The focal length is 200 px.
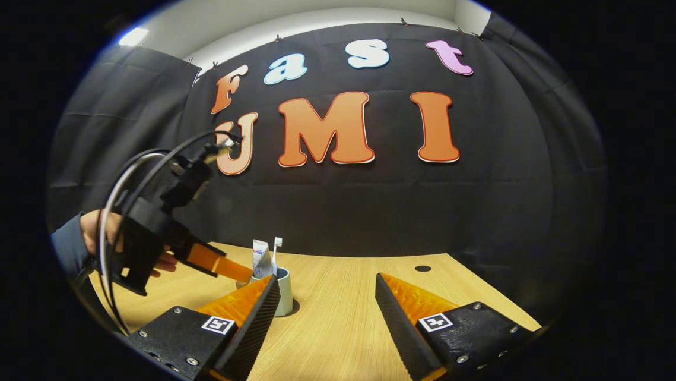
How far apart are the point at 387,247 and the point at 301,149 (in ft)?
1.738

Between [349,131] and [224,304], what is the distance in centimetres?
65.8

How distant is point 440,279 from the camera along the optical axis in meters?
0.431

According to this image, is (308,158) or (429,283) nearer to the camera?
(429,283)

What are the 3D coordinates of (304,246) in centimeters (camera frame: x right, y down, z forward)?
(-13.3, 26.0, 73.4)

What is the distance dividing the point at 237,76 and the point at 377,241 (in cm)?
115.4

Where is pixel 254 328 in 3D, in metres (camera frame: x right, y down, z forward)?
(-0.044, 0.085, 0.069)

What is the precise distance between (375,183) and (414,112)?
12.98 inches

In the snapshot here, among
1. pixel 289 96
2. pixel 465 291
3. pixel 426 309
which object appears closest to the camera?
pixel 426 309

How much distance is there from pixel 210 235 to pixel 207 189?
0.281 m

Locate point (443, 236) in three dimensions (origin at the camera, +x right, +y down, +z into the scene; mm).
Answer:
(396, 188, 612)

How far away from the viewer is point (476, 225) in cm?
57.4

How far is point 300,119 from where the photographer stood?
68.9 centimetres

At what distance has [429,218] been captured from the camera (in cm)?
62.1

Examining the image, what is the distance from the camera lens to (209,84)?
2.611ft

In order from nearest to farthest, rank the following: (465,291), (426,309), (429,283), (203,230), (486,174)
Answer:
(426,309), (465,291), (429,283), (486,174), (203,230)

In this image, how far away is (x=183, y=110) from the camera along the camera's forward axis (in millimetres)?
798

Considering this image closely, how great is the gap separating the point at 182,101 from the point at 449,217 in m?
1.577

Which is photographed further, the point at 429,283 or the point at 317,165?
the point at 317,165

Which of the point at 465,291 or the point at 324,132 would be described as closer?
the point at 465,291

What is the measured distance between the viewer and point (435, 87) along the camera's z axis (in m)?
0.561

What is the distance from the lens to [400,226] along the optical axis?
2.124 ft

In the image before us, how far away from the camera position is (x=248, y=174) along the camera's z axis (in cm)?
76.6
